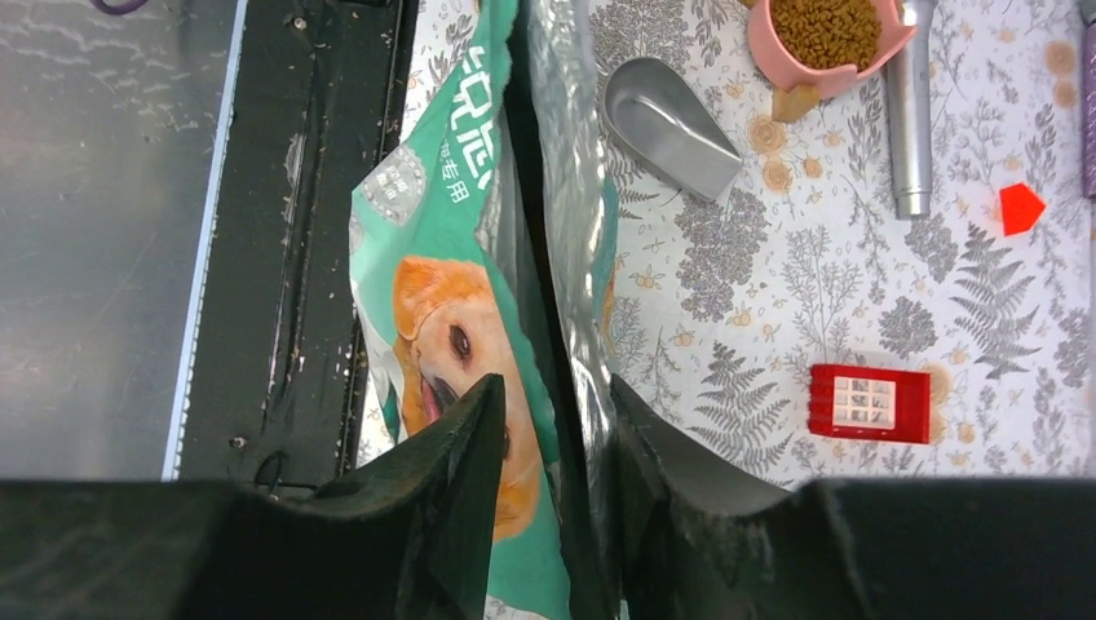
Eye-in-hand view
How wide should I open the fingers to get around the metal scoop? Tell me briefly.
Maybe 7.4 cm.
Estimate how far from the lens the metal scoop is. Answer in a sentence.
The depth is 51.3 cm.
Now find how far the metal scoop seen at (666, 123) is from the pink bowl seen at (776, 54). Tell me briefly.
Close to 11.0 cm.
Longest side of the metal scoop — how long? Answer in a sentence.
I make the metal scoop about 14.1 cm.
